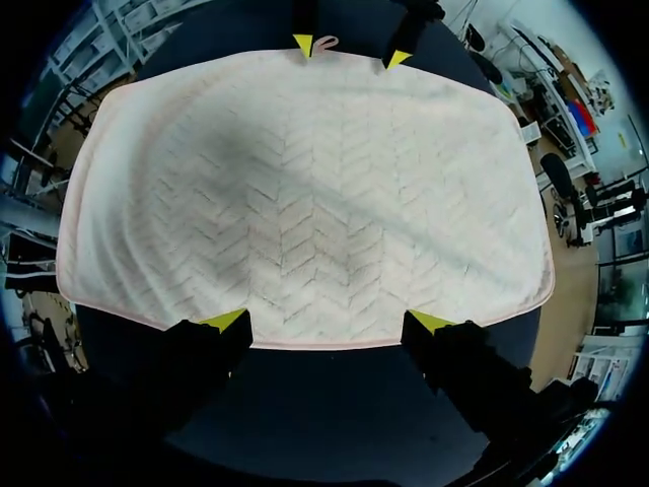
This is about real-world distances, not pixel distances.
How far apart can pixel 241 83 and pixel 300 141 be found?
12.2 centimetres

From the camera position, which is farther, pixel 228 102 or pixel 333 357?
pixel 228 102

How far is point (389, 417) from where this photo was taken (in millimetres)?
153

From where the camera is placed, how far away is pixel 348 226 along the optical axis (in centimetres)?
17.1

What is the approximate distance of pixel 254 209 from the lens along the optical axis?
16.9cm

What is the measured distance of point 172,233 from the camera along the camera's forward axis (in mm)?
157

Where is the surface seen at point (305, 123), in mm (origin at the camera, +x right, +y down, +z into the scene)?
(-23, -116, 187)

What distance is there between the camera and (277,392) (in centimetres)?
14.8

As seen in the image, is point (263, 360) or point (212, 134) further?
point (212, 134)

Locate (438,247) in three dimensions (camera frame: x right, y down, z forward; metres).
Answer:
(0.097, 0.005, 0.174)

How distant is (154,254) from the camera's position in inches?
5.94

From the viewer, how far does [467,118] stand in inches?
7.80

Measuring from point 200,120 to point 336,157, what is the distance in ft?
0.522

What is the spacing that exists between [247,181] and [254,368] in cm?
16.2

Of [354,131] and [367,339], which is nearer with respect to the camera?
[367,339]

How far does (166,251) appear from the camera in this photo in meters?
0.154

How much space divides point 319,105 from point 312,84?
3.6 centimetres

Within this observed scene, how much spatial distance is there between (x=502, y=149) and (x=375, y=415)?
0.354m

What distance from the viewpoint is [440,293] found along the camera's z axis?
0.167m

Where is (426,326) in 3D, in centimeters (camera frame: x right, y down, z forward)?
(4.1, 3.6, 7.8)

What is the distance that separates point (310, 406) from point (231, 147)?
251 millimetres
